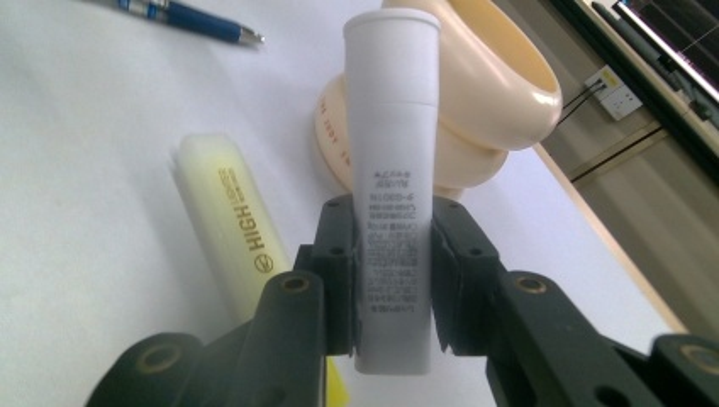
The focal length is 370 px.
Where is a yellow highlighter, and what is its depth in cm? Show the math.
Location: (246, 255)
Endpoints: (199, 237), (263, 208)
Size in the image = √((263 - 199)² + (237 - 208)²) = 70 px
True size ≈ 2.6 cm
Depth = focal length × true size / size in the image = 370 × 2.6 / 70 = 13.7 cm
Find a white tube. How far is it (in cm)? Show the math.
Location: (390, 36)
Endpoints: (355, 191), (431, 191)
Size in the image = 431 - 355 = 76 px
True size ≈ 1.9 cm
Depth = focal length × true size / size in the image = 370 × 1.9 / 76 = 9.2 cm
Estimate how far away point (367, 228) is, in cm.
9.0
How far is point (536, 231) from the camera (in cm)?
29.9
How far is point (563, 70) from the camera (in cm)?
130.8
